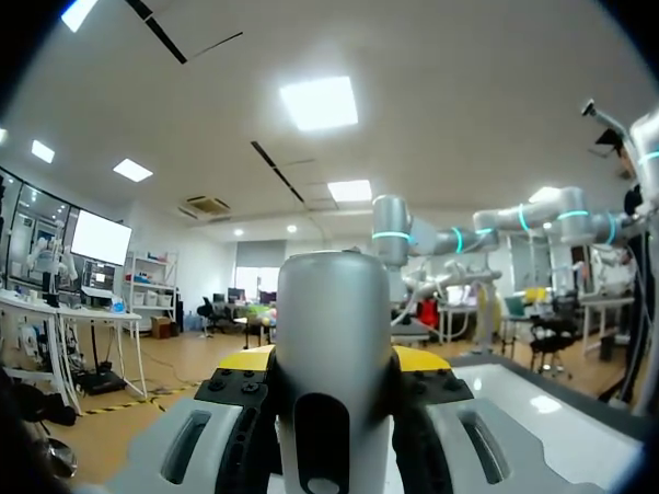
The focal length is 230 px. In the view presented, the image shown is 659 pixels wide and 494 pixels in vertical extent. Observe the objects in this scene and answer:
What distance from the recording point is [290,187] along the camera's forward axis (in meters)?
3.48

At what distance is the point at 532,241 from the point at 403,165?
347.9 cm

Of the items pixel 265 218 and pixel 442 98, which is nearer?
pixel 442 98

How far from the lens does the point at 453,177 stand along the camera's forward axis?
2.94m

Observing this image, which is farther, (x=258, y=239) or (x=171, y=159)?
(x=258, y=239)

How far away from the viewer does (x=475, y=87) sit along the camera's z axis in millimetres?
1366

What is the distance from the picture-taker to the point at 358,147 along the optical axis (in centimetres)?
249.2

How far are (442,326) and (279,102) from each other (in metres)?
4.73

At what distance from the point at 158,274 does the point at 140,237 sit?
0.92 metres

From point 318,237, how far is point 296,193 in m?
2.21

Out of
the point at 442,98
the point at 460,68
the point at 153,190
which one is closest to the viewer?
the point at 460,68

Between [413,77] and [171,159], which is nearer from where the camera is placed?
[413,77]

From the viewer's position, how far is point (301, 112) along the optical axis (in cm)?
183.1

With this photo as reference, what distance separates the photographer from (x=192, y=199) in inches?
146.28

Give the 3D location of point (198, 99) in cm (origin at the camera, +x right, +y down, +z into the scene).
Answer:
(-123.0, -137.0, 157.7)

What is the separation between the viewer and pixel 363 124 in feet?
6.89

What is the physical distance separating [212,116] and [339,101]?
1.27m

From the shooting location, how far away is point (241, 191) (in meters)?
3.54

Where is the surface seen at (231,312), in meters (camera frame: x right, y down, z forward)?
(-2.432, 1.615, 5.224)

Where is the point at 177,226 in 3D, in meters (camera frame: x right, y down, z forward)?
(-3.573, -0.493, 4.611)

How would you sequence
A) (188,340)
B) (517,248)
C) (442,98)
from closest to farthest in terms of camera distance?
(442,98), (188,340), (517,248)

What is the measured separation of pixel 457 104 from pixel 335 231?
3.93 m

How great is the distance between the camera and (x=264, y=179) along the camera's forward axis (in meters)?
3.20
